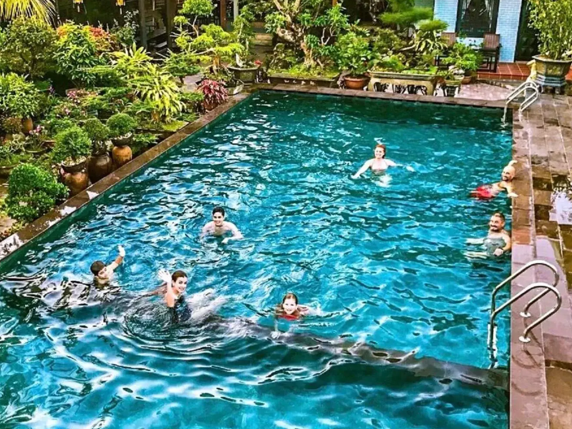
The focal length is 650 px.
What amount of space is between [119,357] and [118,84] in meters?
9.40

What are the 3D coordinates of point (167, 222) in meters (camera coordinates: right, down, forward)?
(-2.01, 0.13, 10.94)

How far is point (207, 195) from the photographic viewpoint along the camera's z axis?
12053mm

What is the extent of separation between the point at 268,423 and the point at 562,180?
312 inches

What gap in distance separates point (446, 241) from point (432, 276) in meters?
1.18

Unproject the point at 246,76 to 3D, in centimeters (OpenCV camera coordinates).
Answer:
(-121, -422, 1960)

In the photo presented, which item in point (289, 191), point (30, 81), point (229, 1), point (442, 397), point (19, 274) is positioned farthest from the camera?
point (229, 1)

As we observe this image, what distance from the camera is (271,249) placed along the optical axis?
1013cm

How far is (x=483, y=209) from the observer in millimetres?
11540

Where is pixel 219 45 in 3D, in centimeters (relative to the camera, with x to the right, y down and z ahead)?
(-194, -494, 1858)

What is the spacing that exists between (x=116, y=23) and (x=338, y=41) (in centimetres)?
733

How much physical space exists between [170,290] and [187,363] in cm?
108

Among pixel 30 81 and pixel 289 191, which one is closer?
pixel 289 191

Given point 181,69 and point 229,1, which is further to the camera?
point 229,1

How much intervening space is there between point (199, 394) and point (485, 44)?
18022mm

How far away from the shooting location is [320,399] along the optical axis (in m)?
6.95

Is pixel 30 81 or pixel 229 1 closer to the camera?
pixel 30 81

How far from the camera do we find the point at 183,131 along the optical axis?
15155 millimetres

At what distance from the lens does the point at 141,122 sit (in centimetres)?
1543

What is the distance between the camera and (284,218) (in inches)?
441

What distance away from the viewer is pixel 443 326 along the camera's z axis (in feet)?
27.0

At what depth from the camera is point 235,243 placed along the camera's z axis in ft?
33.6

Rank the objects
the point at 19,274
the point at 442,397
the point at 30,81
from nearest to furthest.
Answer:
the point at 442,397
the point at 19,274
the point at 30,81
